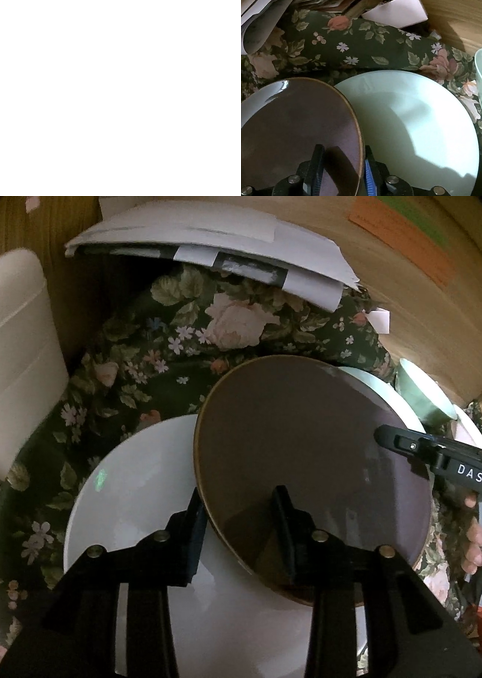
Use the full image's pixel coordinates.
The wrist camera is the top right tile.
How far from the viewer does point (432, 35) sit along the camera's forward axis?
0.17 metres

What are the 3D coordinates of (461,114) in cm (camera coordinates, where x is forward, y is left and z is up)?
(13.5, -10.3, -1.4)

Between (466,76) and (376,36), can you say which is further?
(466,76)

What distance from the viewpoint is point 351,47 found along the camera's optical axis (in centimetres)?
15.4

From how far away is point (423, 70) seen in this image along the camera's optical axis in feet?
0.57

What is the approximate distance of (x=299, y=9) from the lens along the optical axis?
5.32 inches

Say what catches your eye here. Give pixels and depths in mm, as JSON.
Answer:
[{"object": "pale green plate", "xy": [415, 127], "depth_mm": 152}, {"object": "white box", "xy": [398, 11], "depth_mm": 148}]

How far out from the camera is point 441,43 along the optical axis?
156 mm

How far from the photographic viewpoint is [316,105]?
0.482 feet

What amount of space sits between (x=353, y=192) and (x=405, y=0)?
180 mm

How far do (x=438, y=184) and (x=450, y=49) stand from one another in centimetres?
14.6

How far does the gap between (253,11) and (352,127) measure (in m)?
0.15

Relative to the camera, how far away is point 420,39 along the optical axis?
153mm

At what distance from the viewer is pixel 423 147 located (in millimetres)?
138

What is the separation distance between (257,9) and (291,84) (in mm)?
96

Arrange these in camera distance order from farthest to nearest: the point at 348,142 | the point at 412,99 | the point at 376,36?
the point at 412,99 > the point at 376,36 > the point at 348,142

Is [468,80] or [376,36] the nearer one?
[376,36]

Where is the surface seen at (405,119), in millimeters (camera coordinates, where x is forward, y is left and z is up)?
(160, -47, -22)
